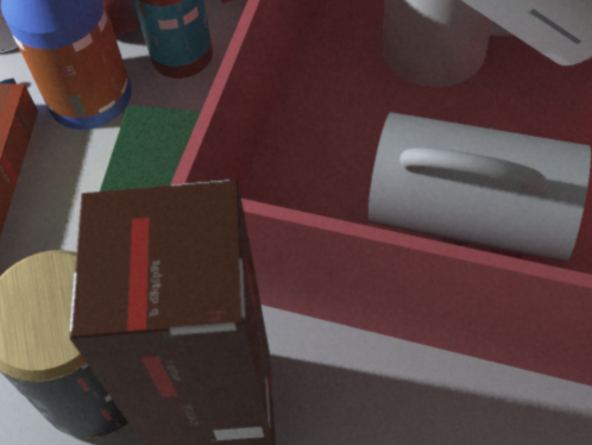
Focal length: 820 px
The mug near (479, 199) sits 44cm from the camera.
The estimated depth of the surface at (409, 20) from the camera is 57cm.
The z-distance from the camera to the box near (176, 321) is 32cm.
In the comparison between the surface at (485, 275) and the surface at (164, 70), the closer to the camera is the surface at (485, 275).
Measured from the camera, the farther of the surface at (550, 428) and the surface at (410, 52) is the surface at (410, 52).
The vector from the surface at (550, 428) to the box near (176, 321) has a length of 28cm.
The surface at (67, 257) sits 44cm from the camera.
